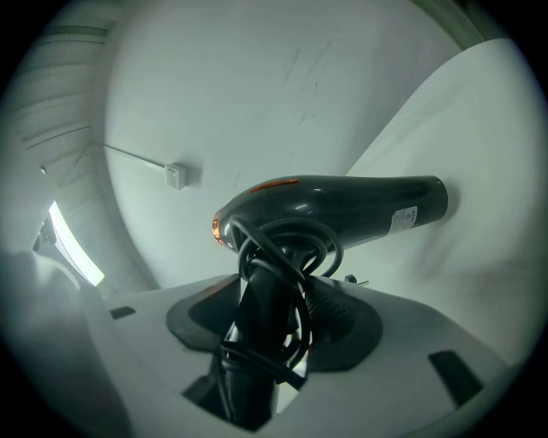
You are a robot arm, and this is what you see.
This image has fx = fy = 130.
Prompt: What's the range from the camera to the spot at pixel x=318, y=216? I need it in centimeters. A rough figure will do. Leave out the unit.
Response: 11

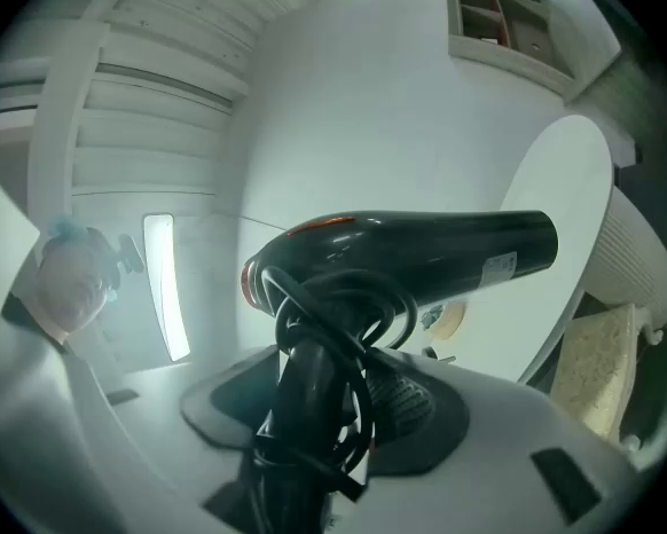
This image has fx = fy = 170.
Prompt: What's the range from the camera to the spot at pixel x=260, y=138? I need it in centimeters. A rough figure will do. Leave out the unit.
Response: 98

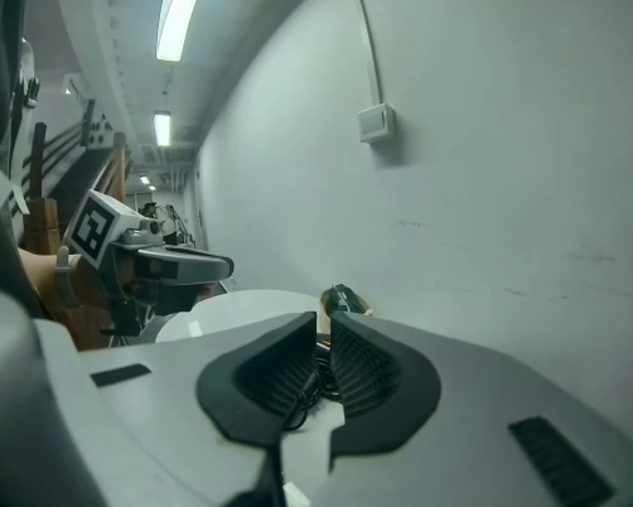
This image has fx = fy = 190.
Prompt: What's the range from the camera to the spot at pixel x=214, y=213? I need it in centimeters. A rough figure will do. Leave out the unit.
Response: 231

